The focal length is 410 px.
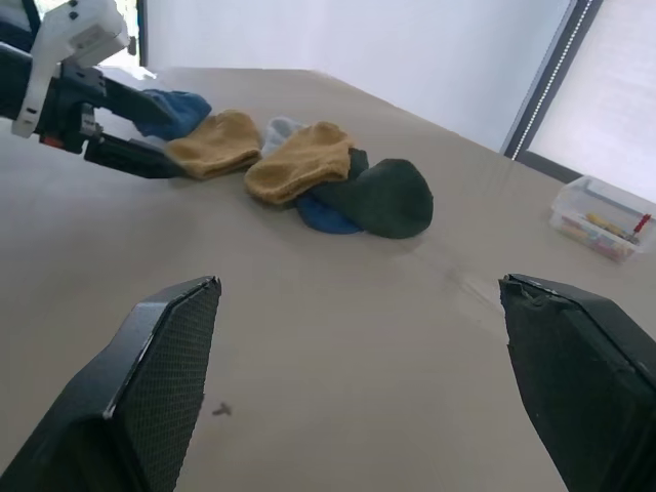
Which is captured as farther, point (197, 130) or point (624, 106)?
point (624, 106)

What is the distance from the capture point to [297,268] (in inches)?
11.93

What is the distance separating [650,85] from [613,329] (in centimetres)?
81.6

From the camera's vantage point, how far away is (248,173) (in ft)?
1.230

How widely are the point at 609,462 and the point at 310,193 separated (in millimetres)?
324

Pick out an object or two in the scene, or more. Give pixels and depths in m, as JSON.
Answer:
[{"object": "dark green sock", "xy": [384, 198], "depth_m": 0.357}]

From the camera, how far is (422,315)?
0.286m

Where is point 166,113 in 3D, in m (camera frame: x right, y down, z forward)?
(-0.160, -0.135, 0.410)

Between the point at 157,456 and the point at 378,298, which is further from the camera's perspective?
the point at 378,298

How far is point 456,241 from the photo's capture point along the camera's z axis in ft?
1.270

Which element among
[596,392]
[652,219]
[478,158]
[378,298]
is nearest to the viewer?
[596,392]

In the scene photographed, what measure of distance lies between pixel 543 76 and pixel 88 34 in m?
0.756

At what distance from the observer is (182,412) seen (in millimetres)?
76

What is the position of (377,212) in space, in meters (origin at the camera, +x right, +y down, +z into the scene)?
(0.048, -0.029, 0.355)

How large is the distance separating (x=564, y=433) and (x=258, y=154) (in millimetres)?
389

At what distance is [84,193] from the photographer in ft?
1.056

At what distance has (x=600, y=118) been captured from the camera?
0.713 m

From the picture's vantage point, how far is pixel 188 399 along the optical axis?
3.09 inches
